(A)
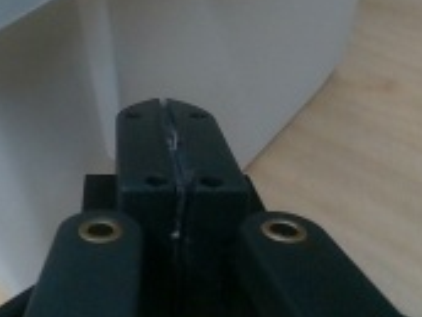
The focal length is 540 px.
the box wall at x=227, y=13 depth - 0.128 m
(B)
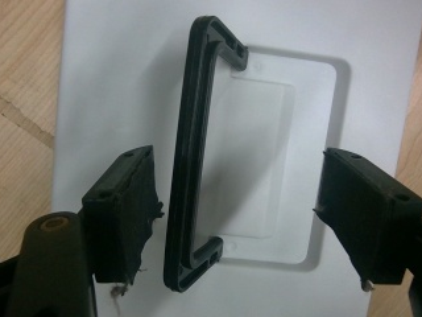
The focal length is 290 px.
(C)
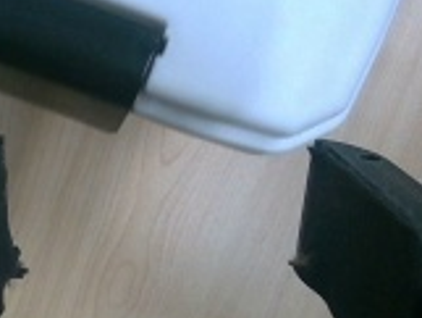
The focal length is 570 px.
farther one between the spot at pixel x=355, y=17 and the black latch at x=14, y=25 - the spot at pixel x=355, y=17
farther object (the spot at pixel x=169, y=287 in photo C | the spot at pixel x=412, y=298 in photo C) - the spot at pixel x=169, y=287 in photo C
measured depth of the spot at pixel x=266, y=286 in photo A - 0.068 m
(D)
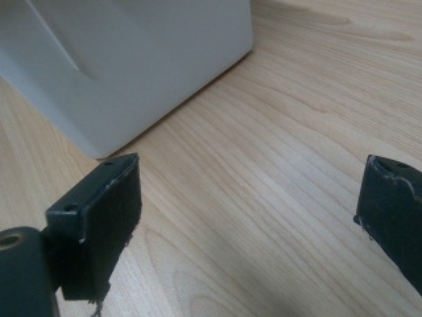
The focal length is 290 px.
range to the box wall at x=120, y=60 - 0.161 m
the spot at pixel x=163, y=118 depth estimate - 0.212 m
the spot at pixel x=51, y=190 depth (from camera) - 0.196 m
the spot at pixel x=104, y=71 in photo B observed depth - 0.158 m
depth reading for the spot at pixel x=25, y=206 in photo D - 0.193 m
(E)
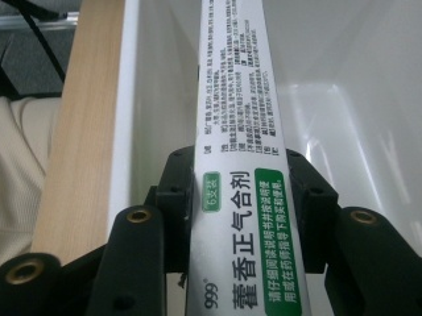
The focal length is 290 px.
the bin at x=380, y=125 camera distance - 0.232 m
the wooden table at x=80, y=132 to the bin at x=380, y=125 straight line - 0.261 m
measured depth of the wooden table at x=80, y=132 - 0.268 m
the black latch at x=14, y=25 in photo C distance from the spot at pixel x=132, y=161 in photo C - 0.159 m
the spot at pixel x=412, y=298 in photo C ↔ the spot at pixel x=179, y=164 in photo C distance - 0.217 m
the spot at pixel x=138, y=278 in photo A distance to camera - 0.064 m
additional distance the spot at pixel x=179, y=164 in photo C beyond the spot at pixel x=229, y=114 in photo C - 0.143 m
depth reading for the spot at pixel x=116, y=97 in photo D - 0.172 m
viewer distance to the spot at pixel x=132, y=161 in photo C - 0.287 m
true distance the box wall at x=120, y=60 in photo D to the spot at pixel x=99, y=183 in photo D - 0.106 m
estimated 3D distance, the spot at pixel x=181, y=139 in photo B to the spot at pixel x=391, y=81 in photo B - 0.132 m
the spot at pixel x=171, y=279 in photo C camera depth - 0.295 m
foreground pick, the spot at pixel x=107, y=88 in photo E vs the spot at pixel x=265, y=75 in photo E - the spot at pixel x=265, y=75 in photo E
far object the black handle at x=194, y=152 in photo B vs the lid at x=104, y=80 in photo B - the lid
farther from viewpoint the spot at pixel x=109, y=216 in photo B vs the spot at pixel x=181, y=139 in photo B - the spot at pixel x=181, y=139 in photo B
